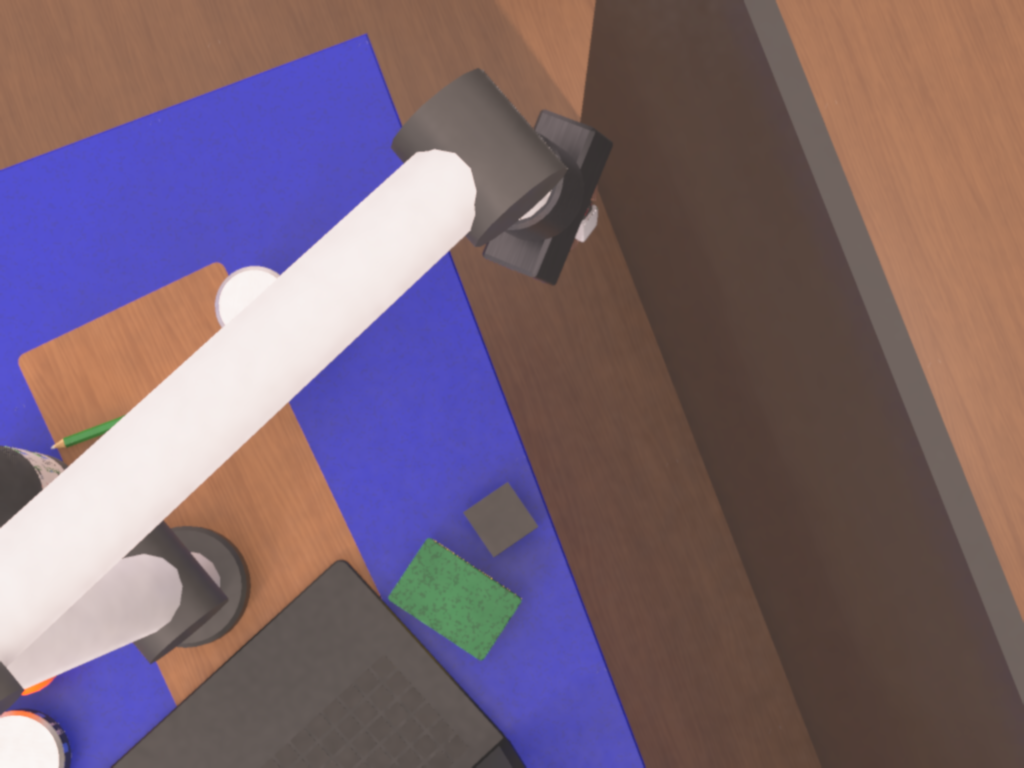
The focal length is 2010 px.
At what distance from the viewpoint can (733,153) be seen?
160.3 centimetres

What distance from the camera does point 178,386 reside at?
1.210 m

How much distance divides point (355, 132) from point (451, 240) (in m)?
0.546

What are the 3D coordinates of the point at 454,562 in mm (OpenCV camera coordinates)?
(-50, 155, 1751)

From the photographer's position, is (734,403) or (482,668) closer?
(482,668)

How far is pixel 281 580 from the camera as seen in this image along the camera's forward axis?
178.7 centimetres

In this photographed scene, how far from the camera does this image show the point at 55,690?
1782mm

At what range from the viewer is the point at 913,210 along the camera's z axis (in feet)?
8.967

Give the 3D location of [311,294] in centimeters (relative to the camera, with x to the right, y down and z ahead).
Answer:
(-12.4, -5.5, 124.5)

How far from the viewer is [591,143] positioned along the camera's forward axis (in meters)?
1.455

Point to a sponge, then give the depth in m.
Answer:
(455, 598), 1.749 m

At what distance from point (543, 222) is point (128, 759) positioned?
0.671 metres

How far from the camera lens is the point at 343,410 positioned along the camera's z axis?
1801 millimetres

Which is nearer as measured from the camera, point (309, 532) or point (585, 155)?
point (585, 155)

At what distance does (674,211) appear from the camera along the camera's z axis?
2067 mm

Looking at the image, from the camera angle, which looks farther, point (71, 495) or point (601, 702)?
point (601, 702)

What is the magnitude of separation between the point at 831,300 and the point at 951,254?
53.13 inches

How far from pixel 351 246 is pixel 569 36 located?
1554mm
